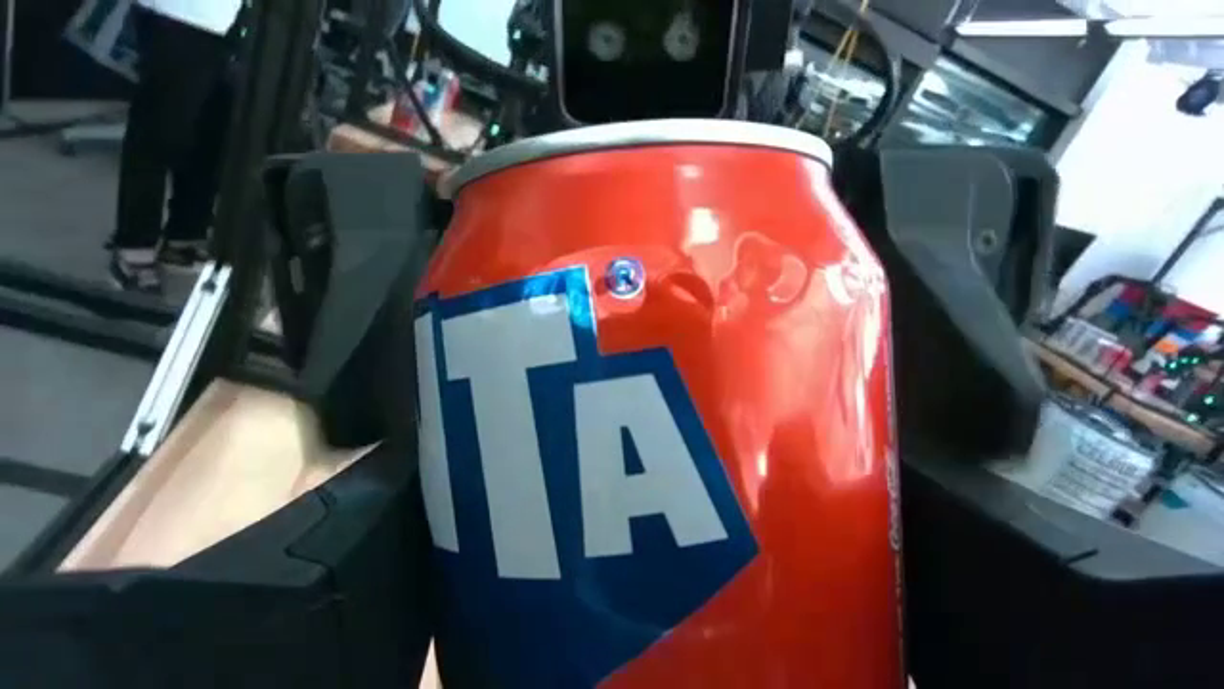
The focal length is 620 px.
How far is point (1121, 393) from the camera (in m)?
2.643
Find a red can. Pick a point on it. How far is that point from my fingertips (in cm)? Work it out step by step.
Where the fingertips would meet: pixel (669, 443), depth ≈ 10.9 cm
Red can: pixel (660, 437), depth ≈ 6.6 cm
Forward = object depth − fingertip depth = 6.6 − 10.9 = -4.3 cm
Right of the fingertips ≈ -0.5 cm
Down from the fingertips ≈ -0.8 cm
Distance = √(forward² + right² + down²) = √((-4.3)² + (-0.5)² + (-0.8)²) = 4.4 cm
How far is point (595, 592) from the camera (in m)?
0.066
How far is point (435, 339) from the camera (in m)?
0.075
